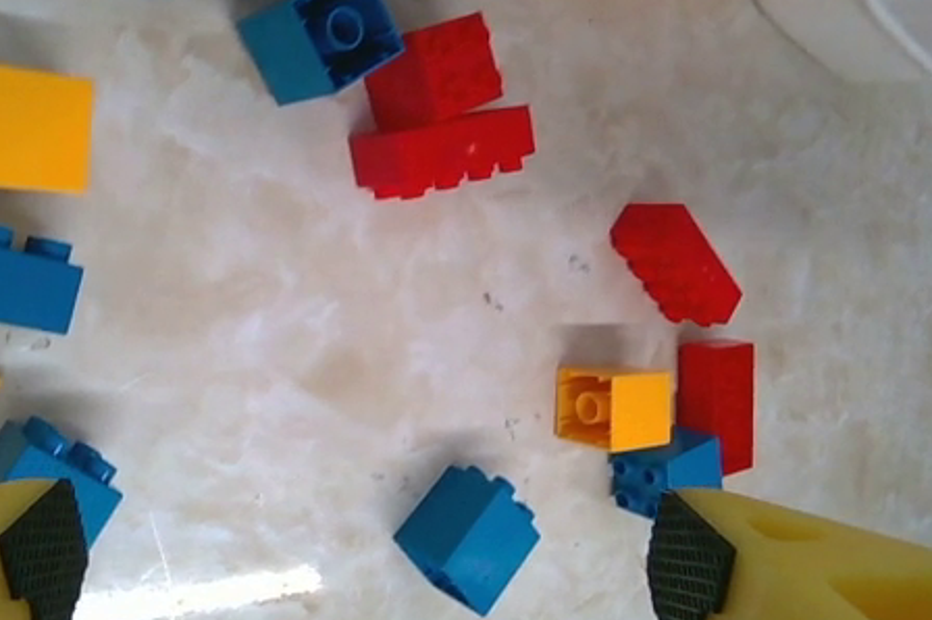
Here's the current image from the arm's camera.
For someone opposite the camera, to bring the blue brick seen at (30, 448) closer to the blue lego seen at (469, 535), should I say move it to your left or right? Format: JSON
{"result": "left"}
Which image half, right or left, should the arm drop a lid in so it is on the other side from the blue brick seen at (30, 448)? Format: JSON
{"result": "right"}
